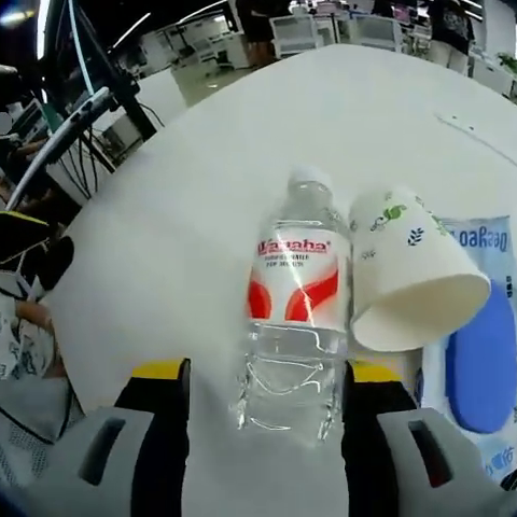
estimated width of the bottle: 45 millimeters
